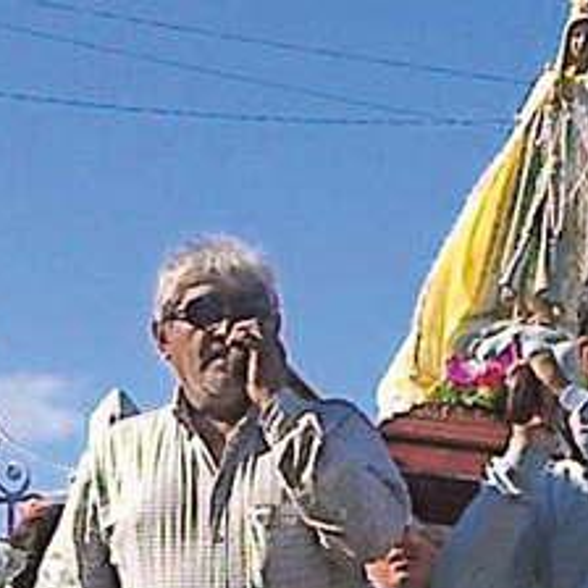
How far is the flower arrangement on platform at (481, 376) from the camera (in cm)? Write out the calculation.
Edges: (448, 358), (521, 358)
True size ≈ 21.9 cm
Apparent size = 521 - 448 = 73 px
Focal length ≈ 2420 px
Depth = focal length * true size / apparent size = 2420 * 21.9 / 73 = 726.0 cm
